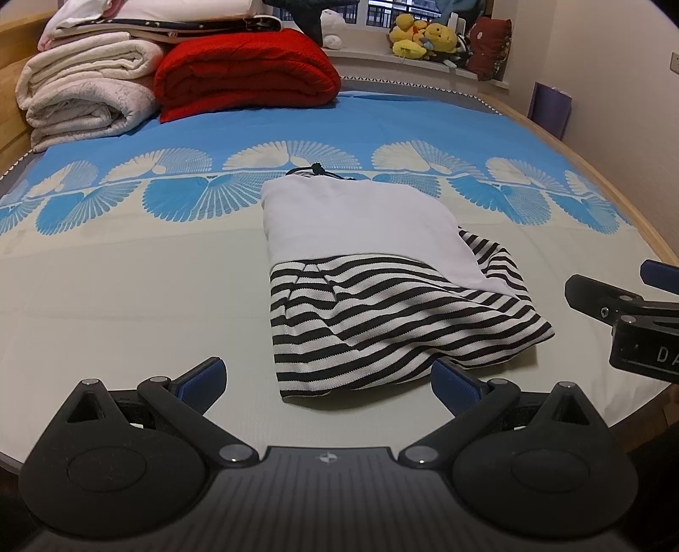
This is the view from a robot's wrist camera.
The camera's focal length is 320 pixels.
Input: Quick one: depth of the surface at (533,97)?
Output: ~43.4 inches
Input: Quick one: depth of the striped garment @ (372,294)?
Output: ~11.2 inches
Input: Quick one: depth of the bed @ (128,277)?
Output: ~14.3 inches
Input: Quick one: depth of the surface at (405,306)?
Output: ~11.0 inches
